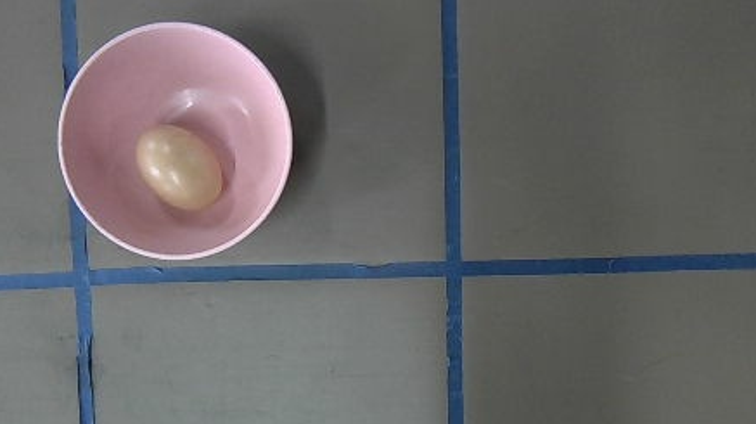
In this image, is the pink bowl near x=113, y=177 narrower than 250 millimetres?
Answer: Yes
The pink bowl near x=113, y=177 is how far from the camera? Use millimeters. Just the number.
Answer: 493
